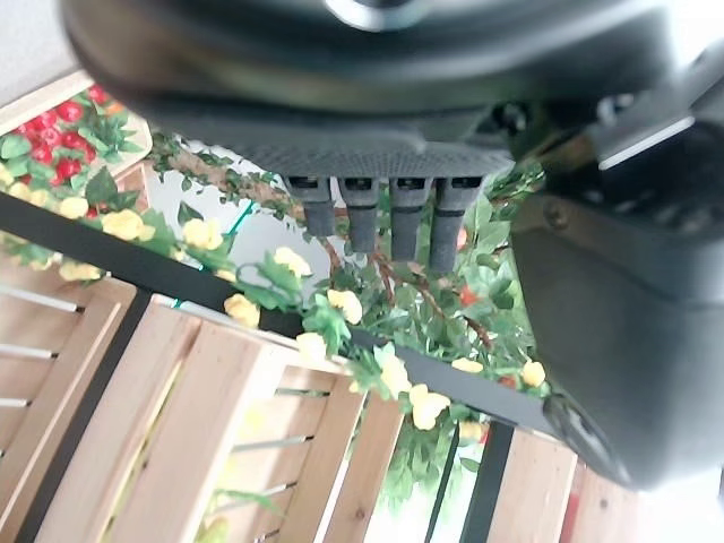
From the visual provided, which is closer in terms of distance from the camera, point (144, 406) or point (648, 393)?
point (648, 393)

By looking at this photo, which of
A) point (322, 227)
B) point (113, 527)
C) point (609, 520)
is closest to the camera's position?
point (322, 227)

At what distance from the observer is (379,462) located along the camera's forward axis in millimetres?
553

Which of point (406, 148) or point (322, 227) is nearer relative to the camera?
point (406, 148)

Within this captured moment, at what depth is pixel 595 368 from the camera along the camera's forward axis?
8.0cm

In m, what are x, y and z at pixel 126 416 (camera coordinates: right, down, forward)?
(-0.183, 0.094, 0.245)

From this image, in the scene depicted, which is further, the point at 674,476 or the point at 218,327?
the point at 218,327

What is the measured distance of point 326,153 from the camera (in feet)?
0.206

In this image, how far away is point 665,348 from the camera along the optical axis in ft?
0.206

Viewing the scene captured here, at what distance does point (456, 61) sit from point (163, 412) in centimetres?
27.5

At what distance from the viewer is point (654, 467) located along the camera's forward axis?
0.081 m

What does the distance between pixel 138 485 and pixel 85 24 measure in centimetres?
27.6

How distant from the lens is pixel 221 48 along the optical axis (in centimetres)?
4.2

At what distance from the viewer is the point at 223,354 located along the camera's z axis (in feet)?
0.788

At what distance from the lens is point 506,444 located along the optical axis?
0.343 meters

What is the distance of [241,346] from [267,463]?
306 mm

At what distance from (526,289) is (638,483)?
0.056m

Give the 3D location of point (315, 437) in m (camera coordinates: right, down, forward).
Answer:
(-0.107, 0.250, 0.567)

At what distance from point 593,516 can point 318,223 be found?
36.8 centimetres

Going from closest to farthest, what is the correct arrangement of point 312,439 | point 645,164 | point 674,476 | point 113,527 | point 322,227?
point 645,164, point 674,476, point 322,227, point 113,527, point 312,439

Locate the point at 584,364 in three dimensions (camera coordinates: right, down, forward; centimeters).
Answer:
(5.0, 1.9, 8.4)

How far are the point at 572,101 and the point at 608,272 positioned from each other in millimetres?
32

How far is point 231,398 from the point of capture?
226mm
